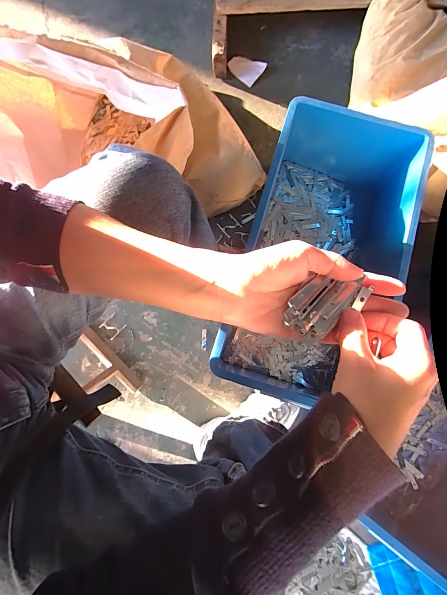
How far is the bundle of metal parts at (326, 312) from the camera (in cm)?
22.9
